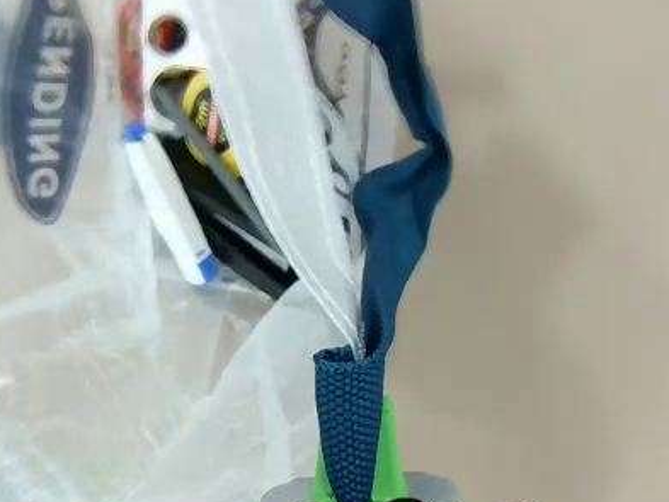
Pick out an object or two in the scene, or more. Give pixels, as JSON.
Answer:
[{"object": "dark oval logo", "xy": [53, 77]}]

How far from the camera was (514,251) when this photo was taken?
359 mm

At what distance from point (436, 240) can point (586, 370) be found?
0.127 metres

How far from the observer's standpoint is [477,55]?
348 millimetres

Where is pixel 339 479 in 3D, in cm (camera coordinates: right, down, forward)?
(0.1, 4.3, 11.1)

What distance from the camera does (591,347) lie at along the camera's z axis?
0.357 m

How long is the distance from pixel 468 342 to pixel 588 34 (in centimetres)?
20.6

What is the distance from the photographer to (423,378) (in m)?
0.376

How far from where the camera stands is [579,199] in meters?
0.348

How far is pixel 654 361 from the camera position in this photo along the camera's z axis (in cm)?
35.1

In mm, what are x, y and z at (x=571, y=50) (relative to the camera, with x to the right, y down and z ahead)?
(142, -124, 338)

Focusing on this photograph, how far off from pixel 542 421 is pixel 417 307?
111 millimetres

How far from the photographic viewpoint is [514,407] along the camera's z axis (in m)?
0.369

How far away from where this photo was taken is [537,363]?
1.193 ft

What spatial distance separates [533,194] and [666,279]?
102 millimetres
